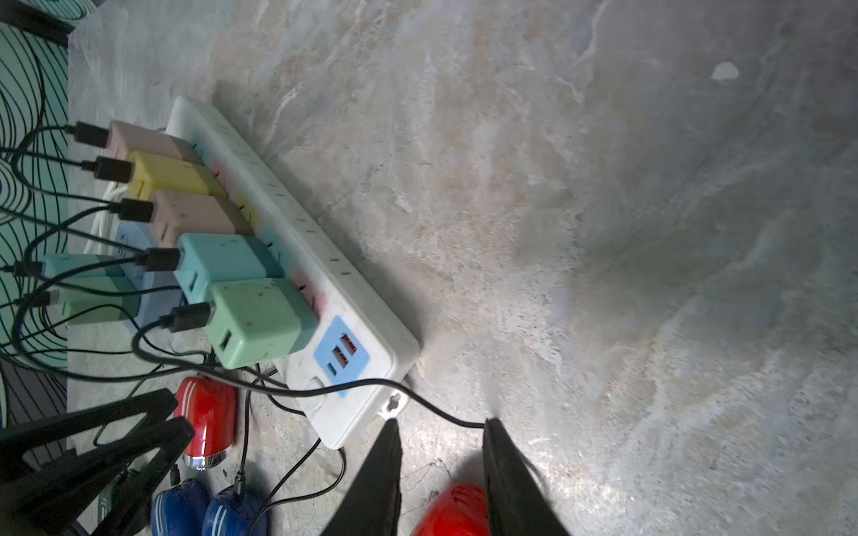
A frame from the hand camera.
**Going left to right through the image, is the white power strip the first of the blue charger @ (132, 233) and the white power strip you would count?**
no

**Imagine walking toward the camera from a point far beyond both objects along its line of sight. Which would you reach first, the green adapter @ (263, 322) or the blue charger?**
the blue charger

**After a 180-degree roll of the camera about its lens axis, is the blue charger pictured to the right or left of the white power strip?**
right

**Which direction of camera yaw, left or right, would take the green adapter farther from the middle of the image?**
right

**Is the statement 'the green adapter is to the left of the gripper, as the camera sees it' true or false?**
true

